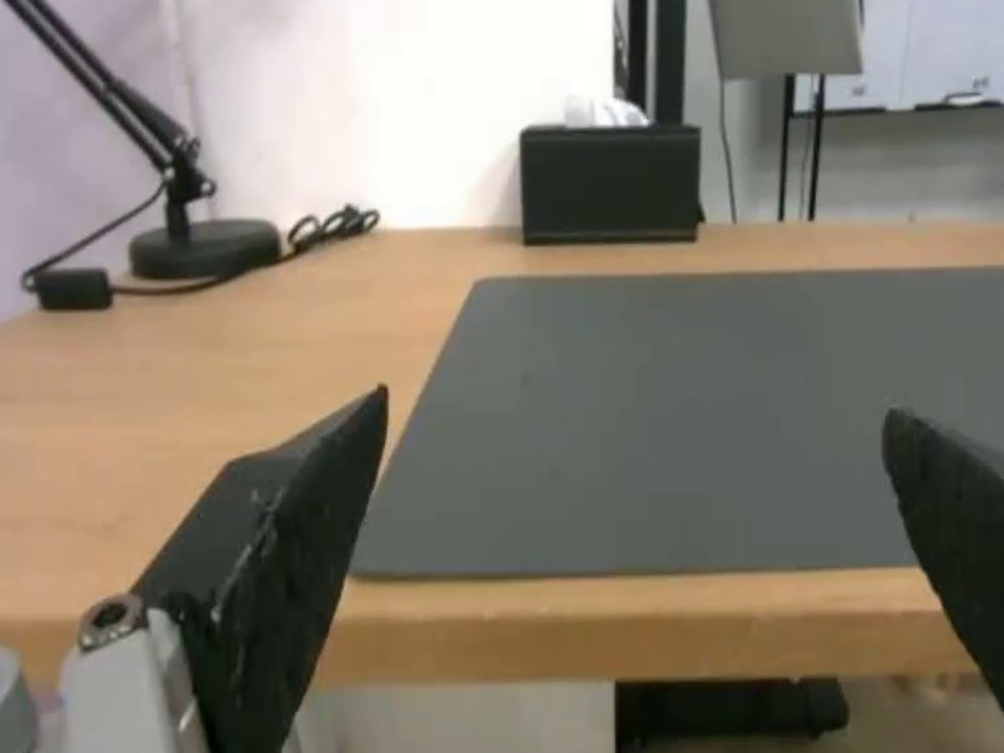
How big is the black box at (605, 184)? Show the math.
True size ≈ 19.9 cm
Edges: (522, 185), (697, 183)
Size in the image = √((697 - 522)² + (185 - 183)²) = 175 px
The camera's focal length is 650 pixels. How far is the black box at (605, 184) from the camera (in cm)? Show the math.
Distance = focal length · true size / size in the image = 650 · 19.9 / 175 = 73.9 cm
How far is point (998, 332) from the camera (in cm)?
46.6
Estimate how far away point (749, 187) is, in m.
3.07
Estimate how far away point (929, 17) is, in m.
2.66
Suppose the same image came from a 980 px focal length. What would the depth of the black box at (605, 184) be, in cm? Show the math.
Distance = focal length · true size / size in the image = 980 · 19.9 / 175 = 111.4 cm
